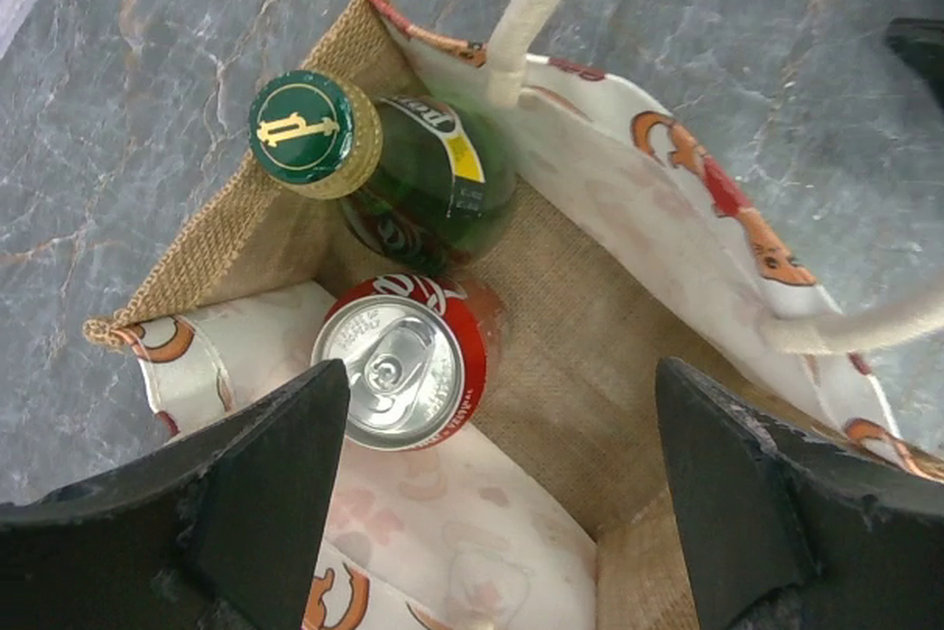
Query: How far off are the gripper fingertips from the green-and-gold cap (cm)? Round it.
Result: About 7 centimetres.
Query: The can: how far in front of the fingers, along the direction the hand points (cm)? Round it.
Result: About 4 centimetres.
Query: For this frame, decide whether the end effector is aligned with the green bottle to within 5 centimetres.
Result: Yes.
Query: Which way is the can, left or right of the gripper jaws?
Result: Left.
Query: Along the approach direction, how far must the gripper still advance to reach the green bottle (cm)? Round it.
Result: About 6 centimetres.
